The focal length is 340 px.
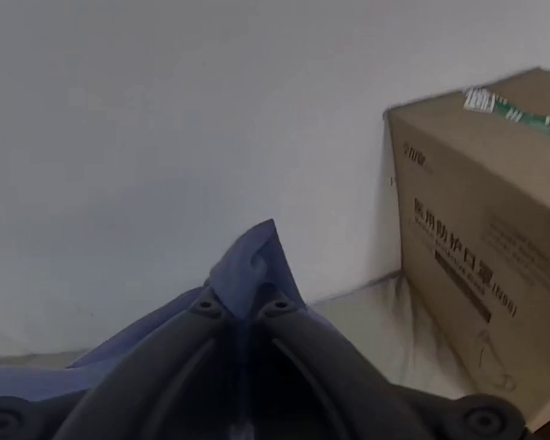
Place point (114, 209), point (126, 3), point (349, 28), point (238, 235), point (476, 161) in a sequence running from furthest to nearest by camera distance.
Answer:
point (238, 235) → point (114, 209) → point (349, 28) → point (126, 3) → point (476, 161)

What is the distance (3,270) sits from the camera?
2.539ft

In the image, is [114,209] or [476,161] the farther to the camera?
[114,209]

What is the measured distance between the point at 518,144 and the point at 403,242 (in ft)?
1.558

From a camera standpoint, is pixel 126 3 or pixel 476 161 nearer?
pixel 476 161

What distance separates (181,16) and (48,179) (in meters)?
0.489

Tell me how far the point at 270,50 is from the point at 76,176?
52.2 centimetres

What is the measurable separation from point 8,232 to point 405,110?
1.055 metres

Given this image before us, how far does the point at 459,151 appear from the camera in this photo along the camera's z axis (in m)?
0.506

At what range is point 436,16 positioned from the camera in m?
0.627

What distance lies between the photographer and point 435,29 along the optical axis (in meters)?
0.644

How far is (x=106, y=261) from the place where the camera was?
80.8 centimetres

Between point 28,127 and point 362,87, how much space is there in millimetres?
767

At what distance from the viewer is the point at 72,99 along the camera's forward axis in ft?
1.950

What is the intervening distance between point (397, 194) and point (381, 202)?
50 mm

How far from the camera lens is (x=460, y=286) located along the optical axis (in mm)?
632

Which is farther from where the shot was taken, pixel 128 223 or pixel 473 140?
pixel 128 223

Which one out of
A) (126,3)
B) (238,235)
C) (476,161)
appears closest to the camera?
(476,161)

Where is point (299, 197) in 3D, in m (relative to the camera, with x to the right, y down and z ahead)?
(0.058, -0.054, 0.806)

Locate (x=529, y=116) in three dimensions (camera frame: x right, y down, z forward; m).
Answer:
(0.519, -0.174, 0.537)

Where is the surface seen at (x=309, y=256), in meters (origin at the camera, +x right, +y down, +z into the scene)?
(0.092, 0.098, 0.899)

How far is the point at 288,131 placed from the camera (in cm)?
71.9

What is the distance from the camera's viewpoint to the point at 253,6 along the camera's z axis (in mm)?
568
